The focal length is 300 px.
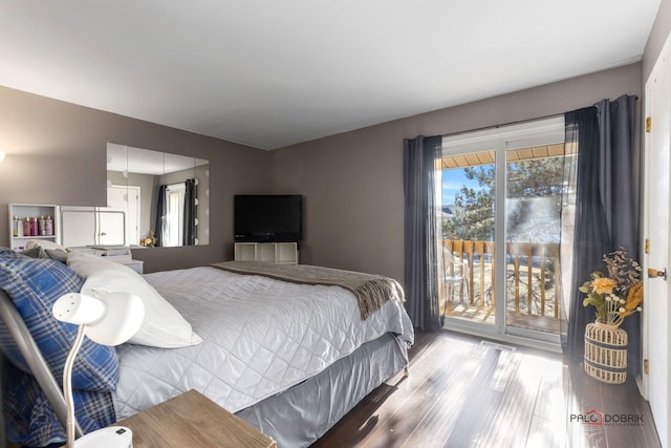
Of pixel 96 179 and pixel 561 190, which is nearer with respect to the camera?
pixel 561 190

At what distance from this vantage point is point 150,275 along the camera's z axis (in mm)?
2564

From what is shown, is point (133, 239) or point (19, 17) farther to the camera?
point (133, 239)

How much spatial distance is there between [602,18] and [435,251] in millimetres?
2300

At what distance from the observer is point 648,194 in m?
2.11

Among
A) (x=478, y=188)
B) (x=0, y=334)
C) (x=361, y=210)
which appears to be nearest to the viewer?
(x=0, y=334)

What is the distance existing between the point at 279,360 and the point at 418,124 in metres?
3.14

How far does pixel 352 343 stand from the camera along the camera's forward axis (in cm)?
194

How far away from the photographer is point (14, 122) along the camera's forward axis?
2.88 metres

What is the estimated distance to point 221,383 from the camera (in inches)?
50.3

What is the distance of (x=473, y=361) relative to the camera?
269 centimetres

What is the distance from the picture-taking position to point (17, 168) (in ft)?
9.53

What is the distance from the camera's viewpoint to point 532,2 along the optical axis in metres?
1.83

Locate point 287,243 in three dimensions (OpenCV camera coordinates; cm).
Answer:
(-75, 31, 480)

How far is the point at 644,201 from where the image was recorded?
2.22m

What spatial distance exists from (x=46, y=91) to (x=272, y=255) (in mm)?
3156

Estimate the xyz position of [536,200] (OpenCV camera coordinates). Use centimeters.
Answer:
(199, -23, 302)

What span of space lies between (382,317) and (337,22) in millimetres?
2060

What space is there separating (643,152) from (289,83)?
292 cm

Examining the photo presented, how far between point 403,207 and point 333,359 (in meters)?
2.38

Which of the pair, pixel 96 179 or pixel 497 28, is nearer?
pixel 497 28

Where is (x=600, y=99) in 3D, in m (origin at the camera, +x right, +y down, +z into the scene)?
(2.27, -1.07, 2.61)

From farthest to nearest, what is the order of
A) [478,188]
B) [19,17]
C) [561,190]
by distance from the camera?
[478,188], [561,190], [19,17]
